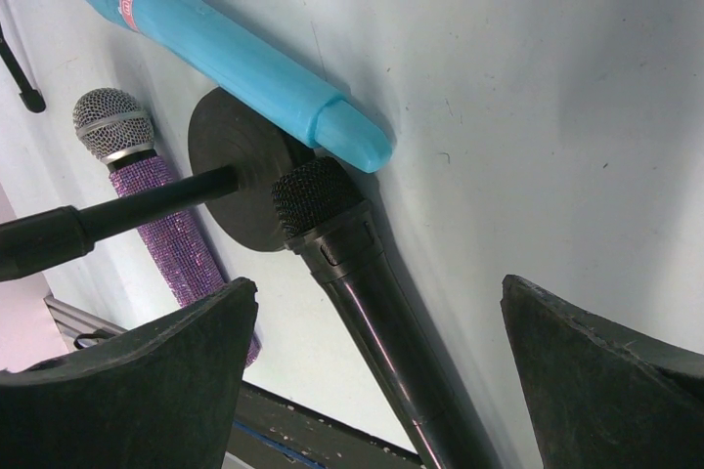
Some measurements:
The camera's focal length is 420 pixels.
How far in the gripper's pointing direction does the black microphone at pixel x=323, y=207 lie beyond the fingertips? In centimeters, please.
Around 5.9 centimeters forward.
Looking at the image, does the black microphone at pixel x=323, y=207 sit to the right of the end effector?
No
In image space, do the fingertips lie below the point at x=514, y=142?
Yes.
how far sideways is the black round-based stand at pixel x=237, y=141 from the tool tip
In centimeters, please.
Should be 8.5 centimeters to the left.
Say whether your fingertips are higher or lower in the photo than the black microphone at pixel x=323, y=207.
In the photo, the fingertips appear lower than the black microphone at pixel x=323, y=207.
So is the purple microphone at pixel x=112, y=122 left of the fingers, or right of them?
Left, that's it.
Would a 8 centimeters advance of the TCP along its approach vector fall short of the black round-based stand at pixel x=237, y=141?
Yes
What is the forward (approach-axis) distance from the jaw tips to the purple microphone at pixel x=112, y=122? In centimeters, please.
17.0 centimeters or so.
